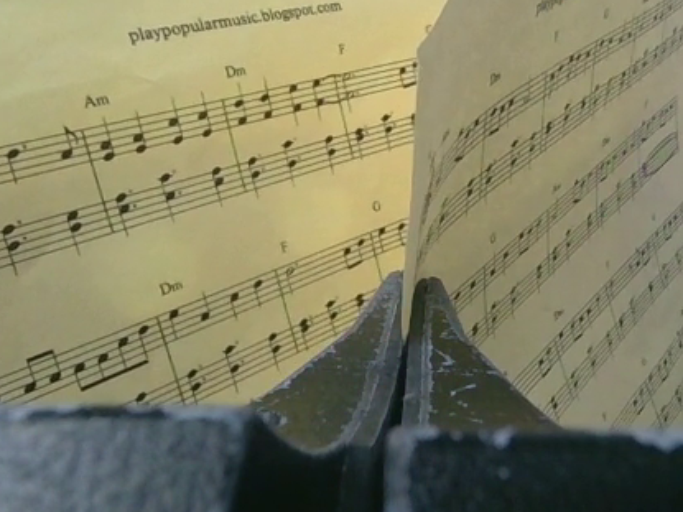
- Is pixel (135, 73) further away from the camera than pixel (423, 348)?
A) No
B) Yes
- B
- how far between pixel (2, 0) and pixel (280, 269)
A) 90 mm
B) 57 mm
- A
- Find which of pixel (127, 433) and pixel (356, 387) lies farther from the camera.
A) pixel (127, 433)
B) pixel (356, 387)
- B
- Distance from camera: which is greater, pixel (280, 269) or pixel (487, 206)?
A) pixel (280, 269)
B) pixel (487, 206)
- A
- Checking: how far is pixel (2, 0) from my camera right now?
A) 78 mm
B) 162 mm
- B
